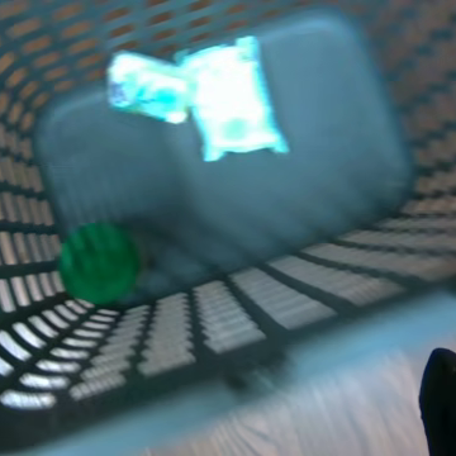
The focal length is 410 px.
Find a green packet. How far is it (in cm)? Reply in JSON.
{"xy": [148, 82], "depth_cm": 37.9}
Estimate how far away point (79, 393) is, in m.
0.20
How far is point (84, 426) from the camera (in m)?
0.17
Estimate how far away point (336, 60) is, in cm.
42.2
